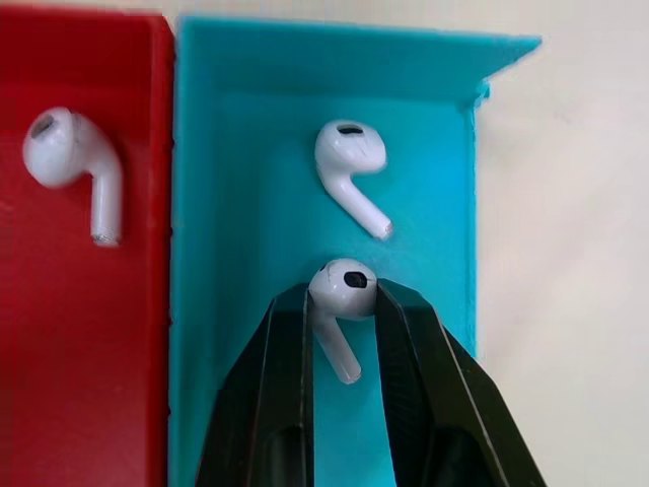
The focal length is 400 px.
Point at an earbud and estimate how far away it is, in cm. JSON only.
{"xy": [342, 294], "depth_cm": 9.4}
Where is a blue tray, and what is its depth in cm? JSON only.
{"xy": [234, 183], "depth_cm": 11.4}
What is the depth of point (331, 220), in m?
0.117
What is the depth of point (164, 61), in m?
0.086
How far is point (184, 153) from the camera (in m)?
0.087
